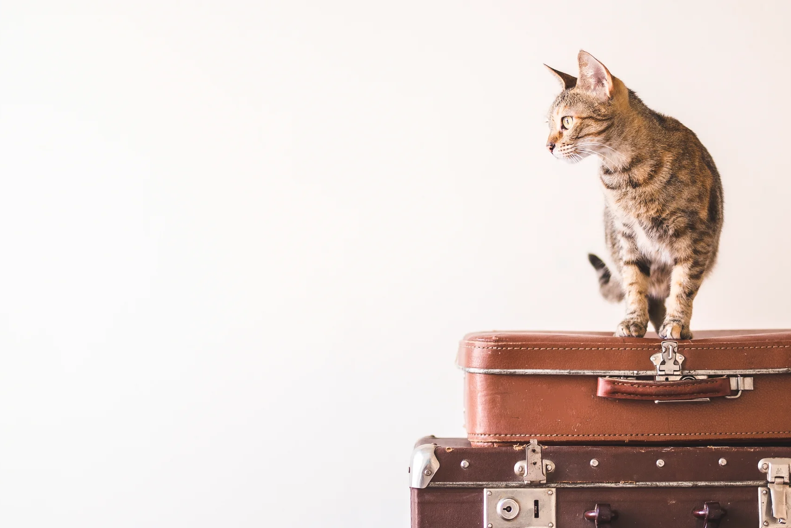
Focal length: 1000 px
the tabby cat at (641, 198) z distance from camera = 112.7 centimeters
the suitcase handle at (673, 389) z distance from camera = 104.6 centimeters
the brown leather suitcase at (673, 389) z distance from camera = 104.6 centimeters
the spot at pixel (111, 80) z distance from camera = 146.4 centimeters
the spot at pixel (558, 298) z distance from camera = 148.3 centimeters
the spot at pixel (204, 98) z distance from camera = 147.3 centimeters
